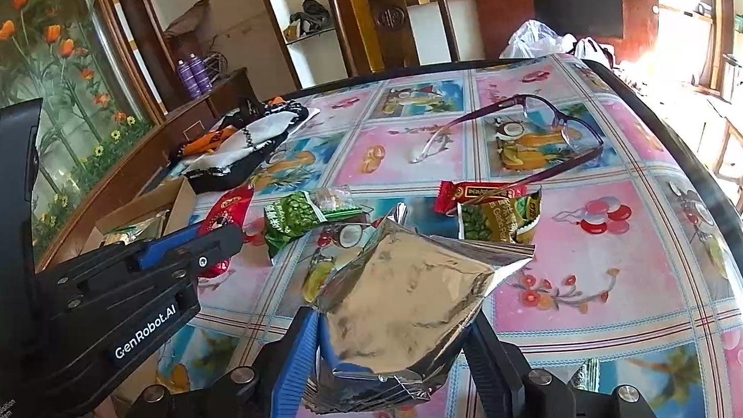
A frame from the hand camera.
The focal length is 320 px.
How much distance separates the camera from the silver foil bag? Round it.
4 inches
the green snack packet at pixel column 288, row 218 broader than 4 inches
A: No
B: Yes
A
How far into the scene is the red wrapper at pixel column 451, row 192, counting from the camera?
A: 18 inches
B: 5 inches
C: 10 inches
C
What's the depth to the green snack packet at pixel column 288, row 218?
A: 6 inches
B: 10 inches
B
